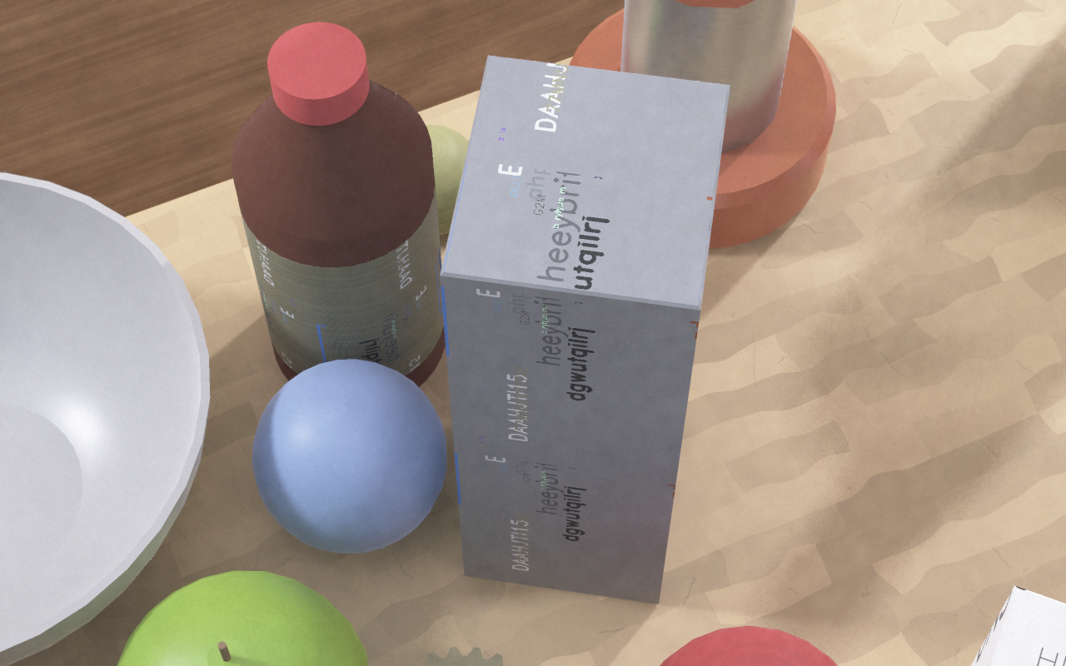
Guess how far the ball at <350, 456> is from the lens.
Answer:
About 24.2 inches
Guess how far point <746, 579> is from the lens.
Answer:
About 26.0 inches
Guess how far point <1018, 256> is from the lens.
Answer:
About 28.7 inches
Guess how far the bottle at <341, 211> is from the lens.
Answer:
About 23.4 inches
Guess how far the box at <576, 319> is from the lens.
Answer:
About 19.7 inches
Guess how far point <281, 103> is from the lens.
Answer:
About 22.6 inches
